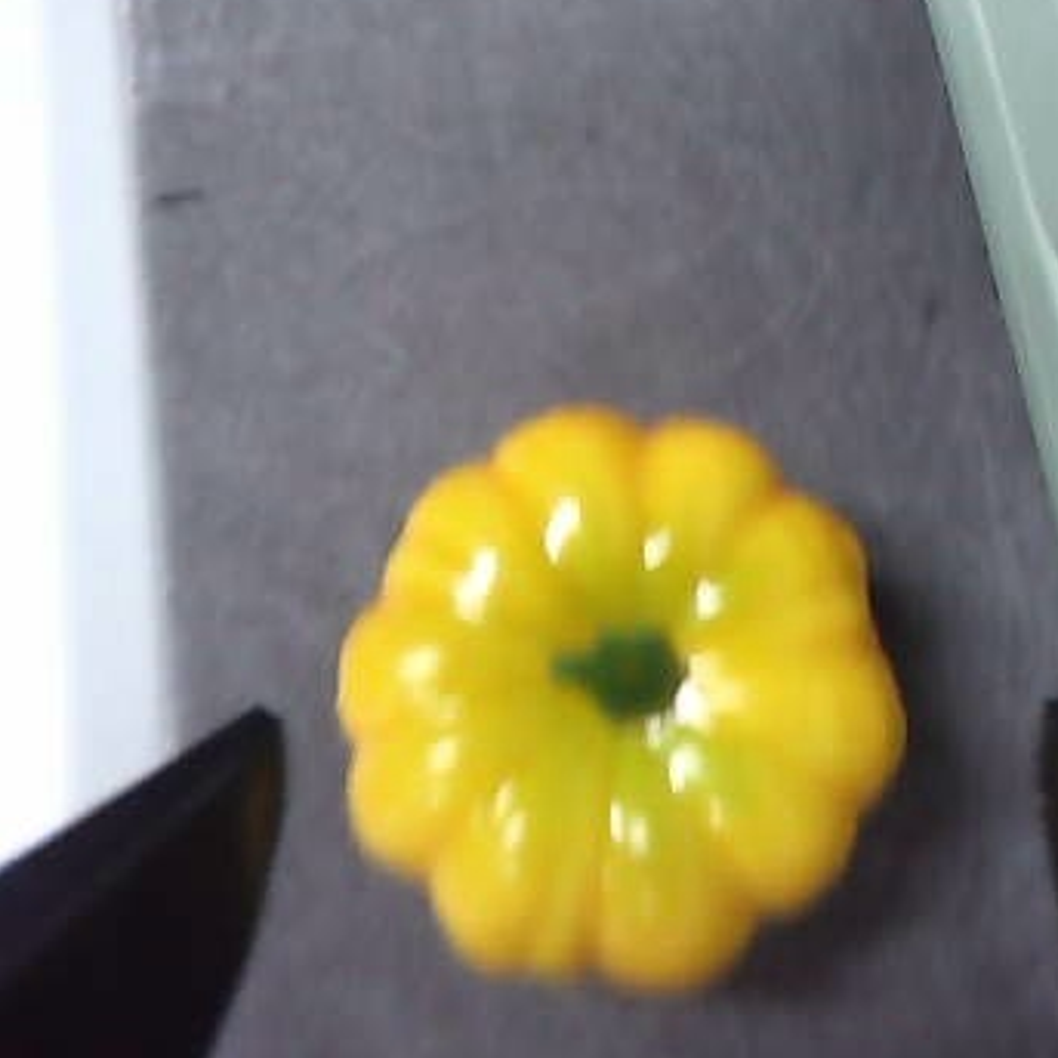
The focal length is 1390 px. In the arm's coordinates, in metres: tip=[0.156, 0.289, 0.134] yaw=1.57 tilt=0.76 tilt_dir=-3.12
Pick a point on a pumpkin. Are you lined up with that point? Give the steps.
Pumpkin: pixel (621, 683)
Spot straight below the gripper: (673, 825)
Gap right in the picture ~ -0.007 m
Gap up in the picture ~ 0.019 m
Picture right, in the arm's axes = (cos(yaw), sin(yaw)) = (cos(1.57), sin(1.57)) = (0.001, 1.000)
Picture up, in the arm's axes = (-sin(yaw), cos(yaw)) = (-1.000, 0.001)
Move = gap right * picture right + gap up * picture up = -0.007 * (0.001, 1.000) + 0.019 * (-1.000, 0.001) = (-0.019, -0.007) m
Goal = tip + move = (0.156, 0.289) + (-0.019, -0.007) = (0.137, 0.282) m
Length of the move = sqrt((-0.019)**2 + (-0.007)**2) = 0.02025 m
Lined up (within 0.02 m)? 0.02025 >= 0.02, so no
